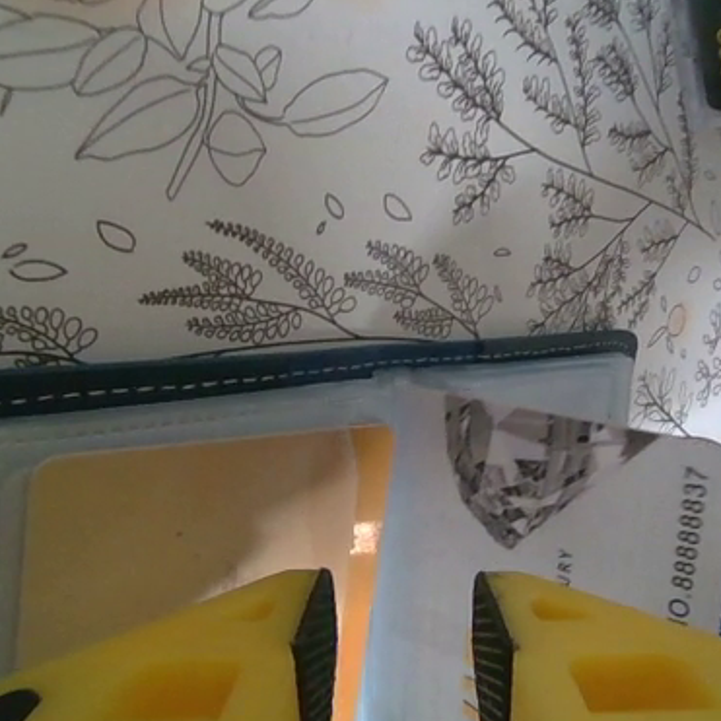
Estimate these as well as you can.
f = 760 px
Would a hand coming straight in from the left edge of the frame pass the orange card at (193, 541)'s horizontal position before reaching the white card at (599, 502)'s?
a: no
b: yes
b: yes
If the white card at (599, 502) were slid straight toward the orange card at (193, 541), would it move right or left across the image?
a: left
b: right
a: left
